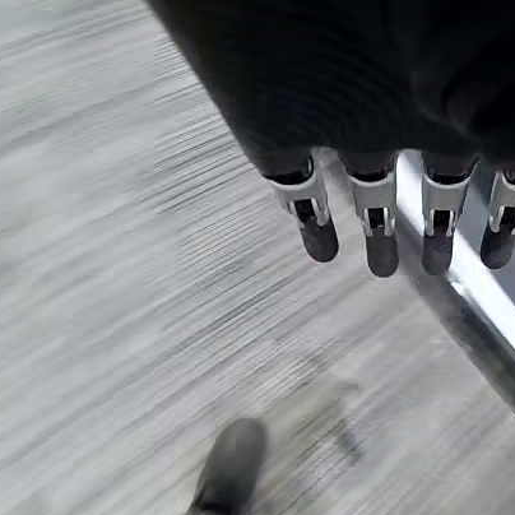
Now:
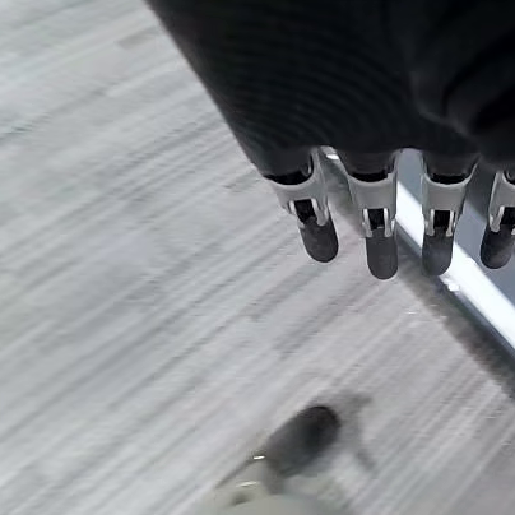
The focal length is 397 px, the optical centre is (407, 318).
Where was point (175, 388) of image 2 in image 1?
[194, 408]
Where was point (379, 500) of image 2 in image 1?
out of view
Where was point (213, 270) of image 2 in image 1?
[237, 285]
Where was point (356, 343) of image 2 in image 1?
[381, 369]
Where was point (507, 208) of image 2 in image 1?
on the gripper
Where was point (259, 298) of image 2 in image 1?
[284, 317]
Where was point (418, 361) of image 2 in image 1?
[443, 390]
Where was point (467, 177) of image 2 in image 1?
on the gripper
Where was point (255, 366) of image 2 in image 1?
[277, 388]
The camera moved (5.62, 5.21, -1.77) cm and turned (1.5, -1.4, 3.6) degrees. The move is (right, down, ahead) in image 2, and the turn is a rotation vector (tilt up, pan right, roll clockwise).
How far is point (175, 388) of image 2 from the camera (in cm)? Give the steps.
Same point in image 1: (194, 408)
Lens distortion: small
Corrected for the turn = (194, 408) rotated by (-1.5, 1.4, -3.6) degrees = (211, 431)
Shift in y = 431 - 388 = 43 px
Pixels from centre = 431 - 318 = 113 px
Depth = (focal length × move down - pixels from centre × move ahead) / shift = (397 × 5.21 - 113 × (-1.77)) / 43 = (2068.37 - (-200.01)) / 43 = 2268.38 / 43 = 52.8 cm
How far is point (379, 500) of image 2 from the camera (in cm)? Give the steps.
Same point in image 1: out of view, so can't triangulate
Estimated depth ≈ 54.2 cm
